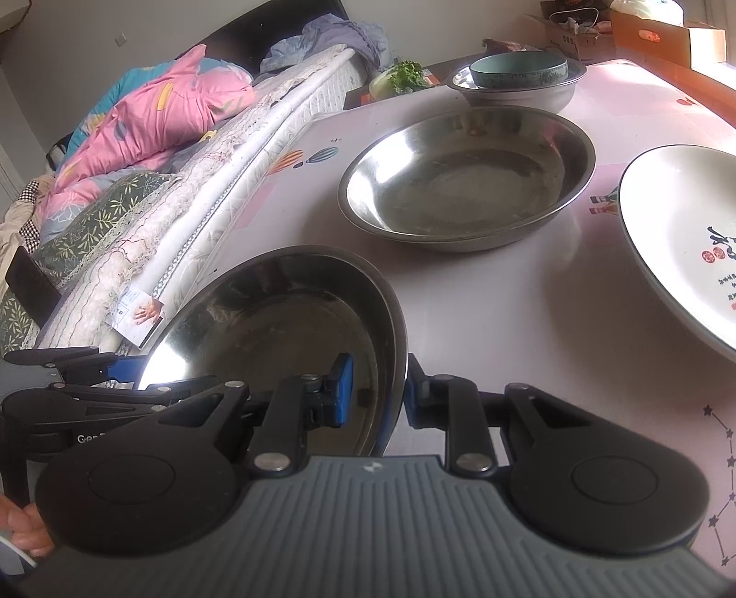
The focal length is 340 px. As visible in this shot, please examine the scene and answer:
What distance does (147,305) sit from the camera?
13.03 inches

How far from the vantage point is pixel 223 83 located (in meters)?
0.79

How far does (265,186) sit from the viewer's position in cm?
42.0

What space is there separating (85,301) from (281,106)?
24.19 inches

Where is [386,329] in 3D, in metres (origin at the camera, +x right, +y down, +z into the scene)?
(0.006, 0.020, 0.145)

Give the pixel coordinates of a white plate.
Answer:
(680,239)

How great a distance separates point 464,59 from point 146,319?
897 millimetres

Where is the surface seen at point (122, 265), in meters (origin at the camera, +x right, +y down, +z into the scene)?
(-0.281, -0.018, 0.312)

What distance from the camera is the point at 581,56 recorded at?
3.587 ft

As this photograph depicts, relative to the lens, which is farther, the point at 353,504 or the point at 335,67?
the point at 335,67

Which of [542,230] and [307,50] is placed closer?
[542,230]

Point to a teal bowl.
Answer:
(520, 69)

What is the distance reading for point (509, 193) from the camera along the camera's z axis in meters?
0.24

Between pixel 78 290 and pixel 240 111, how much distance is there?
68.6 cm

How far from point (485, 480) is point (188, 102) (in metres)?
0.91

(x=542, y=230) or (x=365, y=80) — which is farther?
(x=365, y=80)

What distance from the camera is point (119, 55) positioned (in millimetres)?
1496

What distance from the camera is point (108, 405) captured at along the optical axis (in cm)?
11.4

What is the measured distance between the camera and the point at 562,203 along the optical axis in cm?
16.5

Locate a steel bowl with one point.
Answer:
[520, 94]
